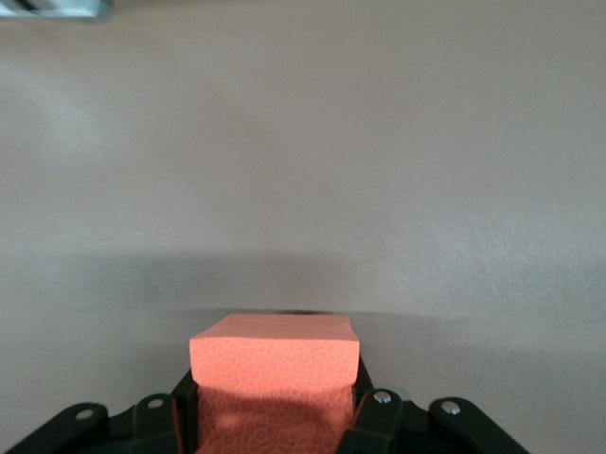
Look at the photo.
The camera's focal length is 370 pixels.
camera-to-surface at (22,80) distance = 25.2 centimeters
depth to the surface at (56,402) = 22.3 centimeters
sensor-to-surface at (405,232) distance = 22.0 centimeters
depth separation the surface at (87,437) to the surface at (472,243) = 11.8 centimeters
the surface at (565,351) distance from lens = 20.5 centimeters
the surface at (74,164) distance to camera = 24.1 centimeters
